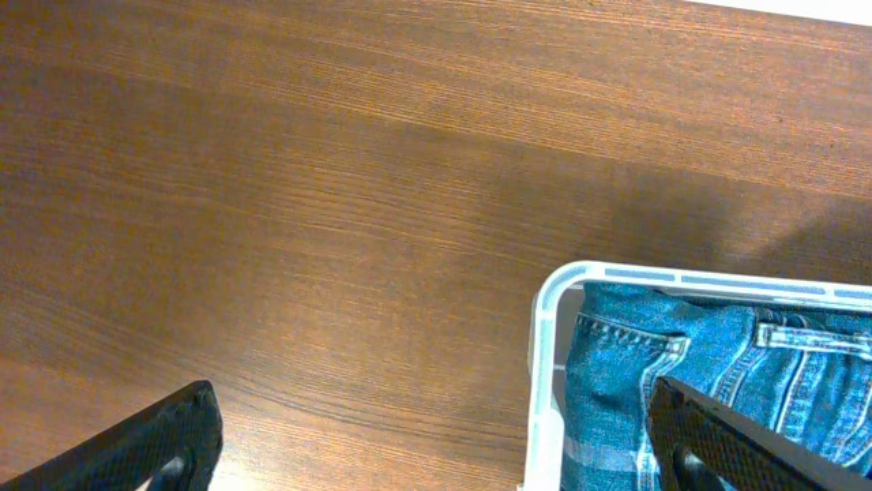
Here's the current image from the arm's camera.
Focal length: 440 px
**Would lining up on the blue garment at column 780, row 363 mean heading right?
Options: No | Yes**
Yes

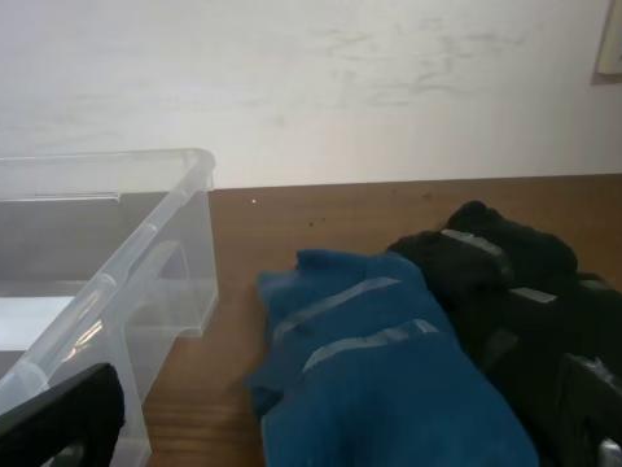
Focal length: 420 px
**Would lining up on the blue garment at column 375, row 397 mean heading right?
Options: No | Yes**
Yes

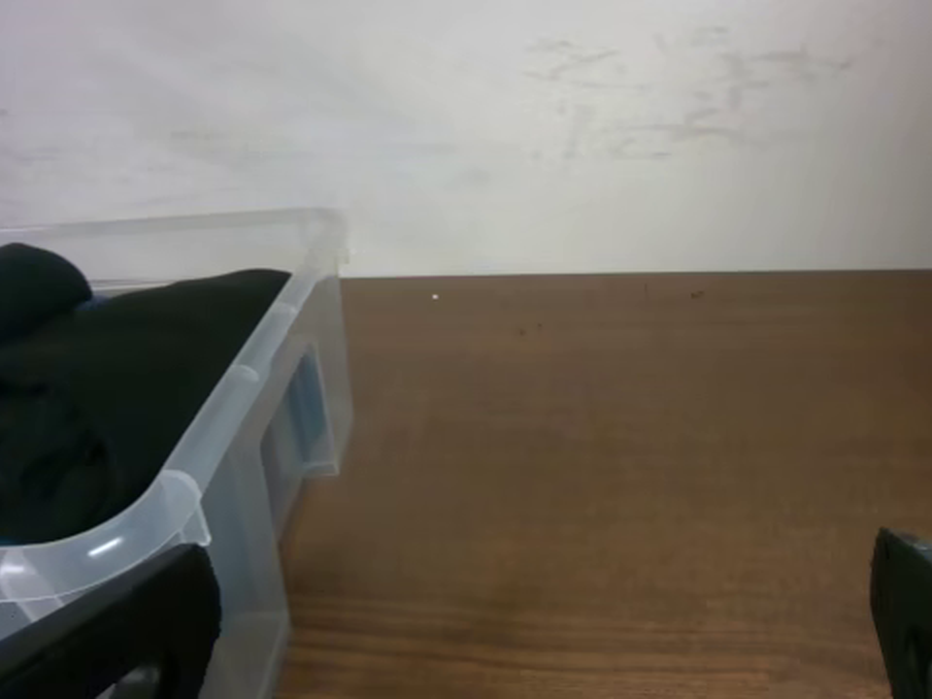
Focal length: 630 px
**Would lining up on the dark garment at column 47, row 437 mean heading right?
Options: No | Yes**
No

